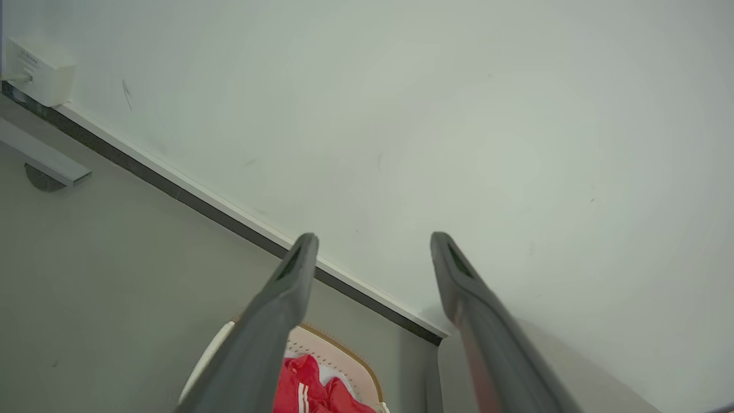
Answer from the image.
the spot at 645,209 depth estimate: 23 inches
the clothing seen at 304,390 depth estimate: 18 inches
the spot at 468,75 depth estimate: 19 inches
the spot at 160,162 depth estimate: 24 inches
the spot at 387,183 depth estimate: 24 inches
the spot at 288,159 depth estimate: 23 inches
